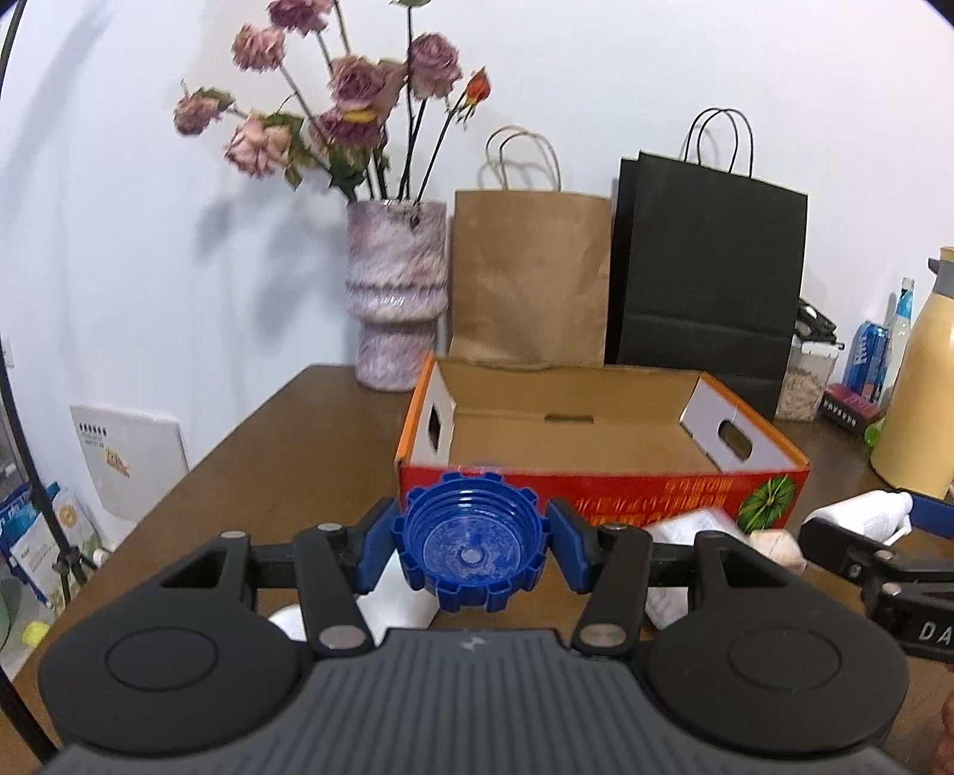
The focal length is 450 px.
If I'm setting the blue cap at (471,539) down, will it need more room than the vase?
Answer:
No.
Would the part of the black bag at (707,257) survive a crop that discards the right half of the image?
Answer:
No.
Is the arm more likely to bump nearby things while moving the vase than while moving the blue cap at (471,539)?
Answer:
Yes.
